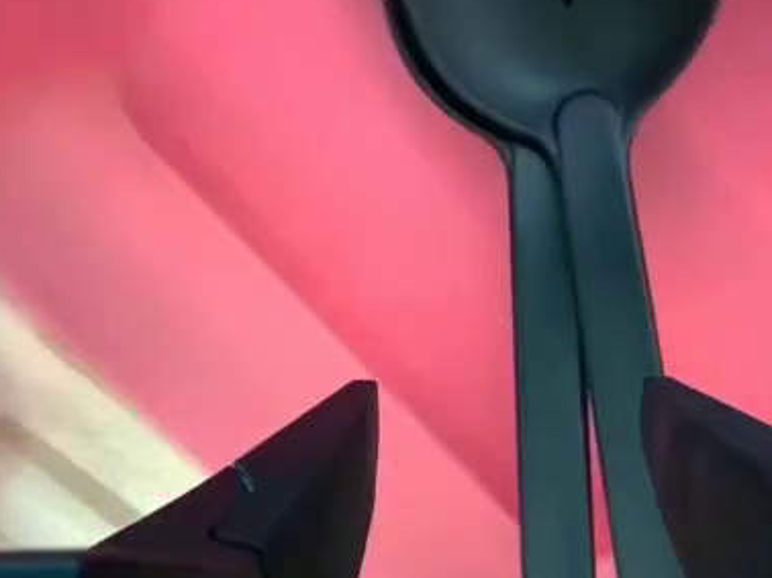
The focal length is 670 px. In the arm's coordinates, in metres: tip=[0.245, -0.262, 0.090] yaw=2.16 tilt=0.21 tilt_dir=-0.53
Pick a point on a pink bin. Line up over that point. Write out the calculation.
Pink bin: pixel (321, 203)
Where the gripper would land: (545, 304)
Gap right in the image: about -0.073 m
Gap up in the image: about 0.003 m
Image right, in the arm's axes = (cos(yaw), sin(yaw)) = (cos(2.16), sin(2.16)) = (-0.556, 0.831)
Image up, in the arm's axes = (-sin(yaw), cos(yaw)) = (-0.831, -0.556)
Move = gap right * image right + gap up * image up = -0.073 * (-0.556, 0.831) + 0.003 * (-0.831, -0.556) = (0.038, -0.062) m
New position = tip + move = (0.245, -0.262) + (0.038, -0.062) = (0.283, -0.324) m
Length of the move = sqrt(0.038^2 + (-0.062)^2) = 0.073 m
Lined up already (within 0.02 m)? 0.073 >= 0.02, so no
